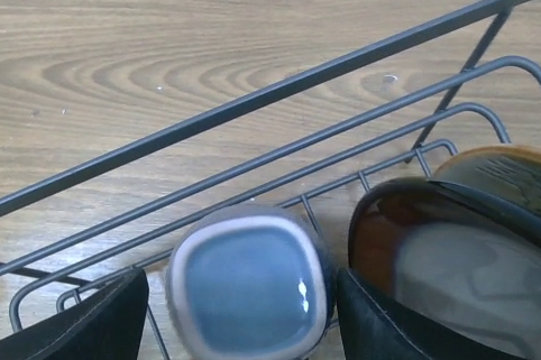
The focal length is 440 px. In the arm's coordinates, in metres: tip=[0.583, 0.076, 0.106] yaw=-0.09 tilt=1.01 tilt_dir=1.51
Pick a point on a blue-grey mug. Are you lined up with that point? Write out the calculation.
Blue-grey mug: pixel (249, 288)
Going straight down, the gripper lands at: (239, 280)
Offset right in the image ≈ 0.005 m
Offset up in the image ≈ -0.003 m
Image right, in the arm's axes = (cos(yaw), sin(yaw)) = (cos(-0.09), sin(-0.09)) = (0.996, -0.090)
Image up, in the arm's axes = (-sin(yaw), cos(yaw)) = (0.090, 0.996)
Move = offset right × image right + offset up × image up = 0.005 × (0.996, -0.090) + (-0.003) × (0.090, 0.996) = (0.005, -0.003) m
Target = tip + move = (0.583, 0.076) + (0.005, -0.003) = (0.588, 0.073) m
Distance to move = √(0.005² + (-0.003)²) = 0.006 m
Lined up (within 0.02 m)? 0.006 < 0.02, so yes
